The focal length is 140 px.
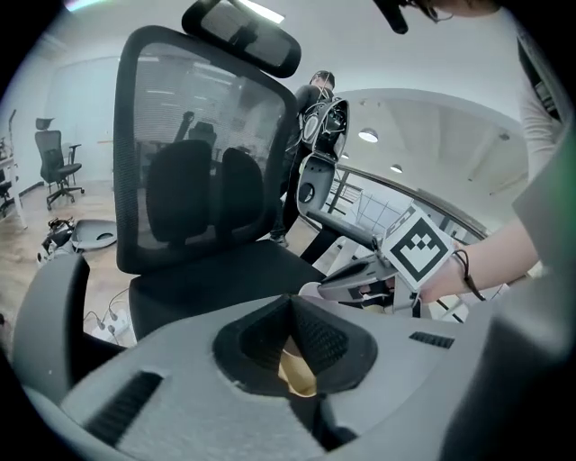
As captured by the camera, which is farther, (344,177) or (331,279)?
(344,177)

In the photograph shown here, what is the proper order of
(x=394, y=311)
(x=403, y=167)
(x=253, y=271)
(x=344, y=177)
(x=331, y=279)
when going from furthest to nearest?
(x=403, y=167) → (x=344, y=177) → (x=253, y=271) → (x=331, y=279) → (x=394, y=311)

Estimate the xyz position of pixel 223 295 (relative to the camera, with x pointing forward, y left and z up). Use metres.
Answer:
(0.284, 0.164, -0.161)

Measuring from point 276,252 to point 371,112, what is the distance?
17.617ft

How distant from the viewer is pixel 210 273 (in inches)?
12.69

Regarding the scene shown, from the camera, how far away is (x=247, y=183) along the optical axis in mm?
384

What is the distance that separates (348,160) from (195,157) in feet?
26.552

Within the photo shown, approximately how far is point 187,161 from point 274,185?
10.80 inches

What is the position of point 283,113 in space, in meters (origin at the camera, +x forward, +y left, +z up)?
(0.373, 0.029, 0.385)

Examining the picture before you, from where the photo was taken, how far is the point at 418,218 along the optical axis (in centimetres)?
11.3

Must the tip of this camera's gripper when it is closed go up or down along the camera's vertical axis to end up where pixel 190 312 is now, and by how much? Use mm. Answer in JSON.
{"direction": "down", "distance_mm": 123}

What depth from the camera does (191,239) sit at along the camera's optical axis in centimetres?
31.7

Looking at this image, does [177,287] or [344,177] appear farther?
[344,177]

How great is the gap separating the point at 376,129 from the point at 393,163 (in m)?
1.933

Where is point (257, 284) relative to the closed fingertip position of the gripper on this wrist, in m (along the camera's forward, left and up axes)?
(0.235, 0.102, -0.097)

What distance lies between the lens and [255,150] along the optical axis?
36.5cm

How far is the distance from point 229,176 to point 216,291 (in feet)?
0.996

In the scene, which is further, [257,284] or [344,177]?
[344,177]

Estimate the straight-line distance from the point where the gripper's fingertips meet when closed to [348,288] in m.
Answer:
0.087

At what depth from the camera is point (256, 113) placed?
324 mm

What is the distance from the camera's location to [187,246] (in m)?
0.314

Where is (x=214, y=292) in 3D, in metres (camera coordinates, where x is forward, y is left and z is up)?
(0.283, 0.188, -0.154)

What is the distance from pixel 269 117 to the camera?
35.1 centimetres

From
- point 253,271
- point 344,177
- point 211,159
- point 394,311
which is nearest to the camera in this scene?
point 394,311

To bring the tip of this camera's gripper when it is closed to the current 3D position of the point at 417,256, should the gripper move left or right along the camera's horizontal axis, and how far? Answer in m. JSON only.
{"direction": "right", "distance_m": 0.120}

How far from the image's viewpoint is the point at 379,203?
459 millimetres

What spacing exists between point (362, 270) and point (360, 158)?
780.3cm
